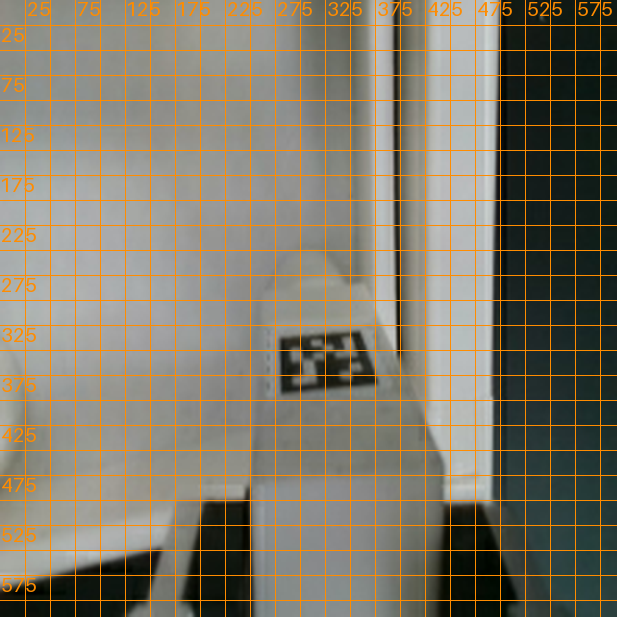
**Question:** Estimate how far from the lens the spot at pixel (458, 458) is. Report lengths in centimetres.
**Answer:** 13.9

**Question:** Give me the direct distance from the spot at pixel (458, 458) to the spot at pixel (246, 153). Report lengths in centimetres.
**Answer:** 8.9

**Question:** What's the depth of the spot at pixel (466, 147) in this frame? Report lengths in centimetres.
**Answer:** 12.3

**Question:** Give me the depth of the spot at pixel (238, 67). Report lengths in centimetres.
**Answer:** 14.0

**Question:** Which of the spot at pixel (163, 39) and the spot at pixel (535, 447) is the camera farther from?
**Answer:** spot at pixel (535, 447)

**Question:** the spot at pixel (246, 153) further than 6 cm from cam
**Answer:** Yes

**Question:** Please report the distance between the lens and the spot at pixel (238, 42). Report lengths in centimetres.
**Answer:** 13.9

